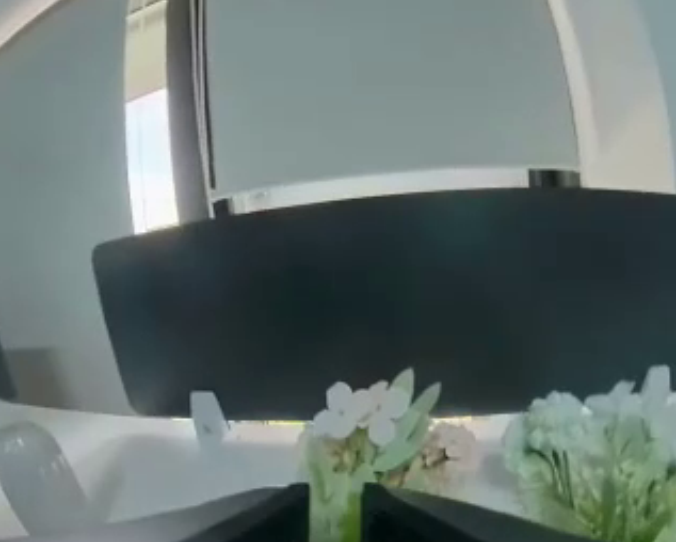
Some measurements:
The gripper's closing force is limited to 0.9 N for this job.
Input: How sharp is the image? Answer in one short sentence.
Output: The image is rather soft and blurry, with little fine detail.
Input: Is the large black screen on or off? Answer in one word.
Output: Off
Input: Give me the depth of the spot at (421,434).
Output: 18.9 centimetres
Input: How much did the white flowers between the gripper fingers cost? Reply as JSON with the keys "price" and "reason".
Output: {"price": null, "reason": "The photo doesn't show what the flowers cost."}
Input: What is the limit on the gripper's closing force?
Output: The closing force is limited to 0.9 N.
